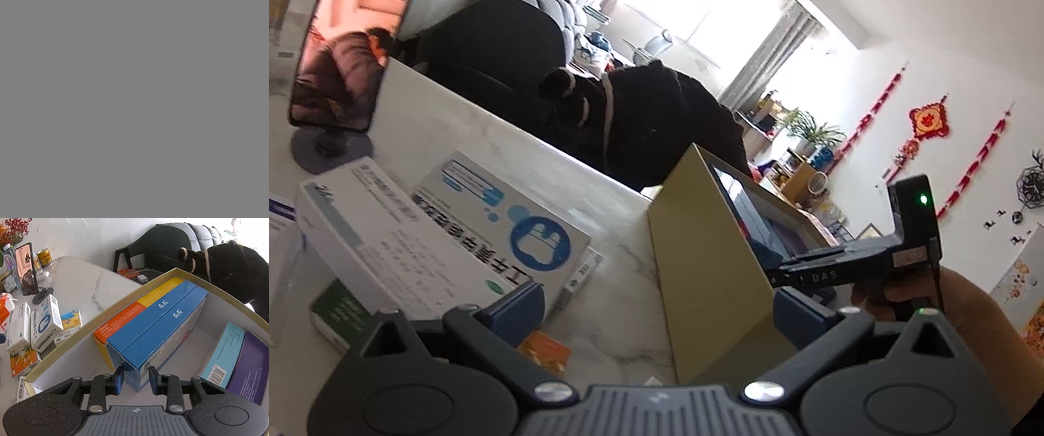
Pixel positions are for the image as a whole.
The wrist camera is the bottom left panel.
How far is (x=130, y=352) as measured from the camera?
0.134m

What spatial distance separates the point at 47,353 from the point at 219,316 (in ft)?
1.179

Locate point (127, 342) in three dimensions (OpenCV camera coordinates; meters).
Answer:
(-0.007, 0.016, 0.141)

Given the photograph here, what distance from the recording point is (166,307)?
174mm

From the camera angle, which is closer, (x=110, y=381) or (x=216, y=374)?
(x=110, y=381)

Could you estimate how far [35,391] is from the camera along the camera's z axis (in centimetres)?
10.8

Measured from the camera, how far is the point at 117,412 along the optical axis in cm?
5.0

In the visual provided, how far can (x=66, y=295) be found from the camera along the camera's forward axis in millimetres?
375

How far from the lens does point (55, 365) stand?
0.136 metres

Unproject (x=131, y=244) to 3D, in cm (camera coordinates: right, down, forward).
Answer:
(-2.6, -62.6, 89.7)

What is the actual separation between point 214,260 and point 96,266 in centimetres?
58.5

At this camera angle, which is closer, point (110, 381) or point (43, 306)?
point (110, 381)

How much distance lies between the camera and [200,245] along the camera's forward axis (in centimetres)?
130.0

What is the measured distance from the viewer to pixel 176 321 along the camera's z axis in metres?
0.160

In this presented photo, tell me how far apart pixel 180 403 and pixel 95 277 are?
450 mm

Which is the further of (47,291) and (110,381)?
(47,291)

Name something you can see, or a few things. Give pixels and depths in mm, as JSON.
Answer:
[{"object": "table", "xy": [84, 284], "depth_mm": 406}, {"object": "tray", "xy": [226, 298], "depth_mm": 191}, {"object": "blue box", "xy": [158, 329], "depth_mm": 153}]

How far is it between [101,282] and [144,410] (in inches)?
16.14
